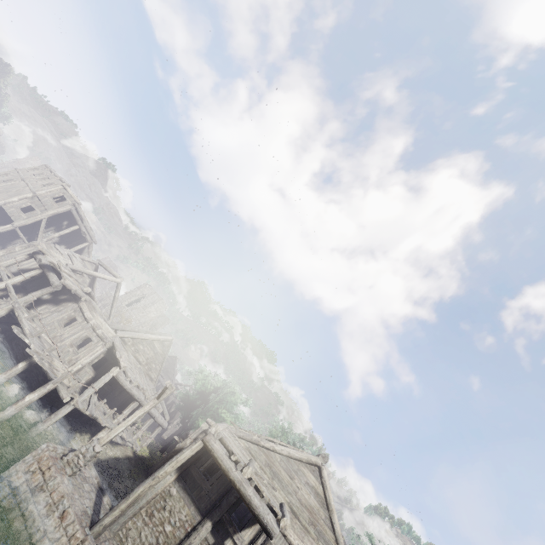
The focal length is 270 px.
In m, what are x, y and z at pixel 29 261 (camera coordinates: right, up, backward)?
(-20.06, 0.88, -22.48)

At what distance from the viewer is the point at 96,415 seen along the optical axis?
16453mm

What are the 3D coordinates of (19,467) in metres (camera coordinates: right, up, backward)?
(-9.31, -7.15, -10.02)

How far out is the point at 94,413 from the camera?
16328 mm

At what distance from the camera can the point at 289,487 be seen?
520 inches

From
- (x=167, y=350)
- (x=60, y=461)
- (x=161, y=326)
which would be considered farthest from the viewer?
(x=161, y=326)

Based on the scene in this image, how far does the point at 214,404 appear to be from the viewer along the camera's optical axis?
34.7m

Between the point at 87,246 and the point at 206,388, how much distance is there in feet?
76.6

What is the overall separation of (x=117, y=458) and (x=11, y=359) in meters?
9.47

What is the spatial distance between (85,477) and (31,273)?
44.8 ft

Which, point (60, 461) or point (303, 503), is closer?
point (60, 461)

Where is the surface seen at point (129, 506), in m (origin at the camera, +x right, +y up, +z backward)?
(-5.41, -8.87, -10.34)

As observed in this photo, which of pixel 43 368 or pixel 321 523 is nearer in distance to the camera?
pixel 321 523

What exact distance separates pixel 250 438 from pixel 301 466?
9.29 ft

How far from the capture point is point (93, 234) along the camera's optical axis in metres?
31.5

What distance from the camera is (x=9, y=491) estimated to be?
959 centimetres

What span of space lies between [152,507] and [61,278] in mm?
17484

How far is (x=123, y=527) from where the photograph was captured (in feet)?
37.6

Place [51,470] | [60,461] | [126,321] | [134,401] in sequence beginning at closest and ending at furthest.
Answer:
[51,470] → [60,461] → [134,401] → [126,321]

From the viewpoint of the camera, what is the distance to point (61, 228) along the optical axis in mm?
30906

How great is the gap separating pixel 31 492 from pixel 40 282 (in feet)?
53.1

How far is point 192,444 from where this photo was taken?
11.8 meters

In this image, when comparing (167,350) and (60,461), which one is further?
(167,350)
